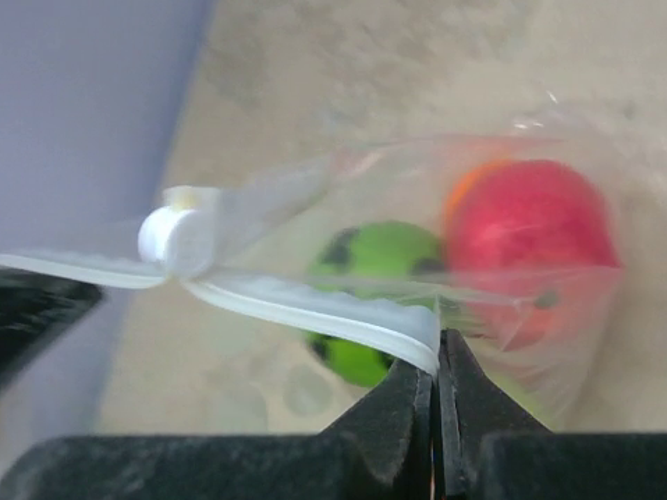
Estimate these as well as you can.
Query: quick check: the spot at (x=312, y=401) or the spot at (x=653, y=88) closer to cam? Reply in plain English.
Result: the spot at (x=653, y=88)
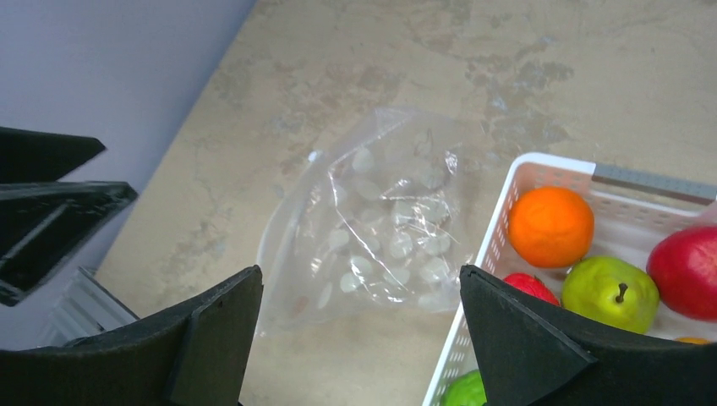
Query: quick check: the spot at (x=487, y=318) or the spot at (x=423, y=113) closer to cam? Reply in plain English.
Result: the spot at (x=487, y=318)
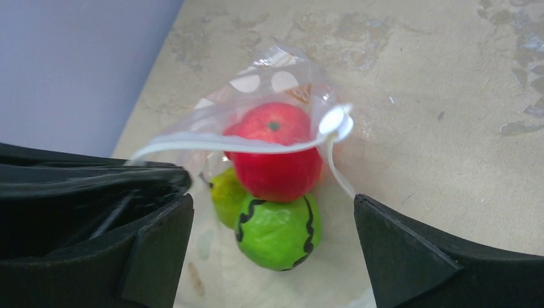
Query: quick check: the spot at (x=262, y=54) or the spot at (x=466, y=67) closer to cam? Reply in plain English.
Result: the spot at (x=466, y=67)
